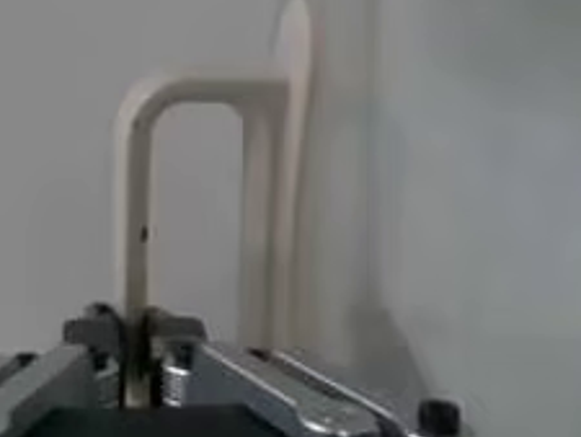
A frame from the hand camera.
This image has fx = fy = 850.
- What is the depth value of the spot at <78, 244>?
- Roughly 626 mm.
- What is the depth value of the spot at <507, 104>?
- Roughly 382 mm.
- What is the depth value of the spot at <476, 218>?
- Roughly 429 mm.
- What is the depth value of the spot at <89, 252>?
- Roughly 629 mm.
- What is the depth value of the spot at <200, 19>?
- Roughly 588 mm.
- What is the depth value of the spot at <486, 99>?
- Roughly 405 mm.
